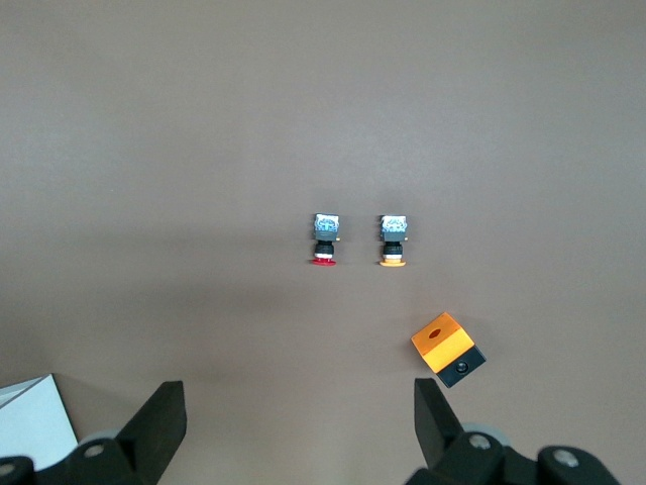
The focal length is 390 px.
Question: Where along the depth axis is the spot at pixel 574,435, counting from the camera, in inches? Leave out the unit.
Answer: 26.0

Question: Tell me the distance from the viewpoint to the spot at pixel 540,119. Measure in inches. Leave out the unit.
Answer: 23.0

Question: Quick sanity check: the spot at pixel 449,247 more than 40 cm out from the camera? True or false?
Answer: True.

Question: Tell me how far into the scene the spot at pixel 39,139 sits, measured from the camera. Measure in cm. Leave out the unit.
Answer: 58.1

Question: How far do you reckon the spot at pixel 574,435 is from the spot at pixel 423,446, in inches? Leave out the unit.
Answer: 27.5

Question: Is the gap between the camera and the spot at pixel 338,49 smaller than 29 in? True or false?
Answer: True.

